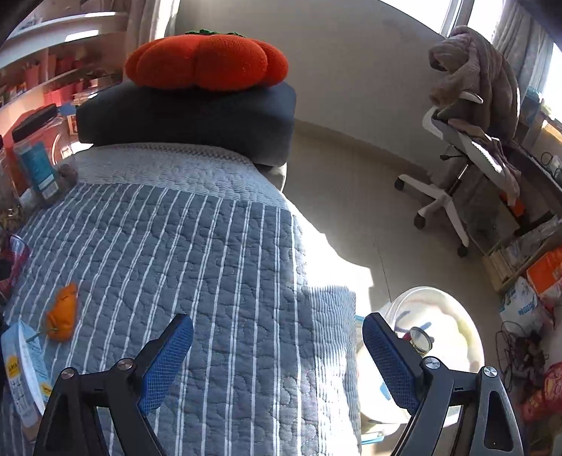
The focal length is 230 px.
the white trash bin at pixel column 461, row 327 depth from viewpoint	0.237 meters
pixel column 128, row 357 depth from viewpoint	0.153 meters
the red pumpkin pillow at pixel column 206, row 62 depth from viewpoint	0.301 meters
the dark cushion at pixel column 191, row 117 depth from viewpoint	0.386 meters
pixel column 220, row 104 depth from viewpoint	0.381 meters
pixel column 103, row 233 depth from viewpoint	0.239 meters
